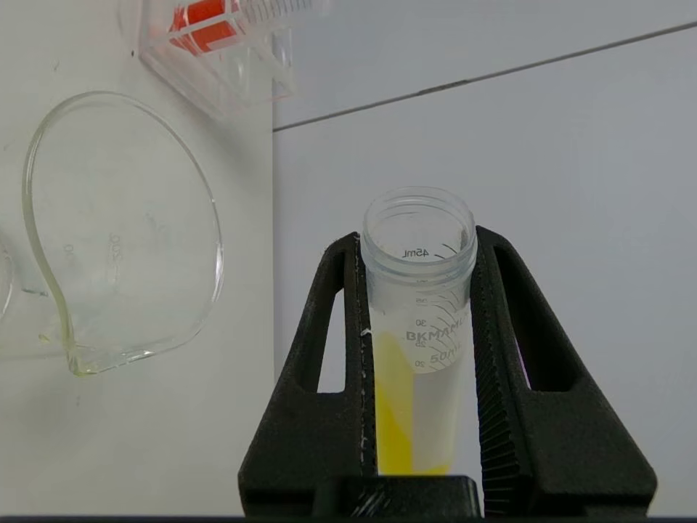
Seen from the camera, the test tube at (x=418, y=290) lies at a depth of 11.3 cm.
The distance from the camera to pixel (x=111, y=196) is 27.3 cm.
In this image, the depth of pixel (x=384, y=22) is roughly 46.7 cm.
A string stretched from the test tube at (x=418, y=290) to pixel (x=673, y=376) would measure 29.6 cm.
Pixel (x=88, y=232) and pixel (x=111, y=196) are 2.9 cm apart.
